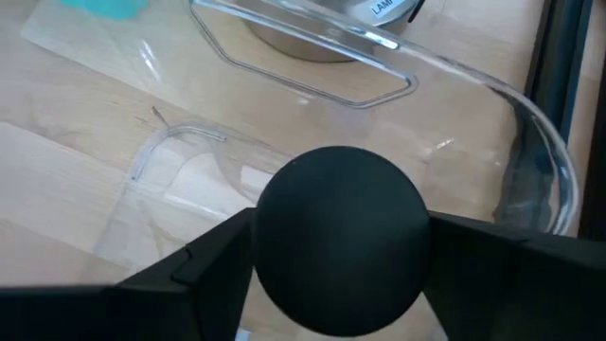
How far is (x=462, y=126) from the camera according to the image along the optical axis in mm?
203

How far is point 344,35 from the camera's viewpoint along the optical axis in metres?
0.18

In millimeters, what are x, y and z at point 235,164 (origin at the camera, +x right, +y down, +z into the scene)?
(-39, -3, 181)

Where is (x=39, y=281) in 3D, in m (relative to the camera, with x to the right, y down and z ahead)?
(-0.134, 0.057, 0.155)

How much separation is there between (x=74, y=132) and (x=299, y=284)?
0.17 metres

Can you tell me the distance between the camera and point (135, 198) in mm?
170

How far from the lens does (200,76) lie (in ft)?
0.62

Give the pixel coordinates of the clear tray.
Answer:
(539, 142)

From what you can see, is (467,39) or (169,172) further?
(467,39)

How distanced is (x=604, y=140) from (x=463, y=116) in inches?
3.75

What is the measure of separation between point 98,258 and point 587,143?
0.31 metres

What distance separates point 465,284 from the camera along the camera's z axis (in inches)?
2.76

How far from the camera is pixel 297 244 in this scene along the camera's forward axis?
75 mm

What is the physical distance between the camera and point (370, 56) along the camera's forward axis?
206 mm

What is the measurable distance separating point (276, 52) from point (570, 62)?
195 mm

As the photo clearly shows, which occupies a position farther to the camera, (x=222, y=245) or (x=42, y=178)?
(x=42, y=178)

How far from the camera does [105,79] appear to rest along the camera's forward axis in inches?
7.20

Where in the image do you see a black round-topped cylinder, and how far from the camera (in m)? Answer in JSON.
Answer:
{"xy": [341, 223], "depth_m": 0.075}

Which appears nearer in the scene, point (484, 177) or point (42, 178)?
point (42, 178)
